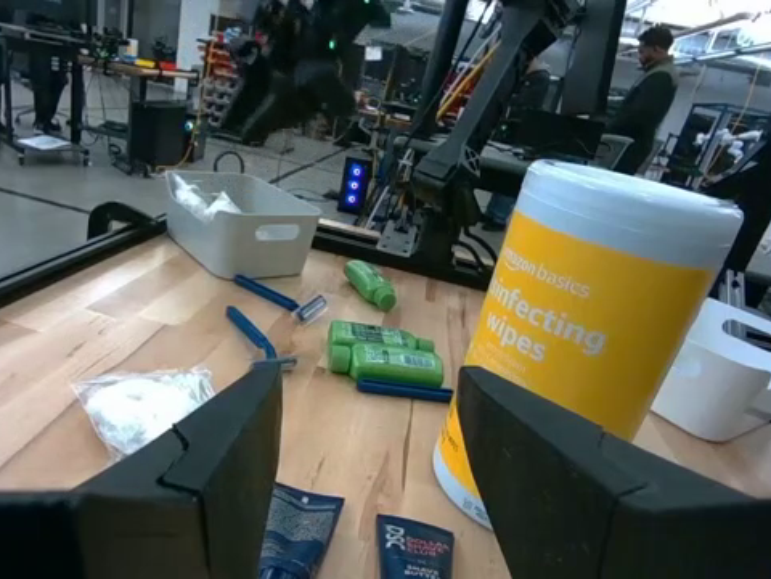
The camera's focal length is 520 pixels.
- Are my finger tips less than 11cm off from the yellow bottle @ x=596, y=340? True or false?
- False
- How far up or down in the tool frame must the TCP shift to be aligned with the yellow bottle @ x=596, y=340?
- Down by 4.1cm
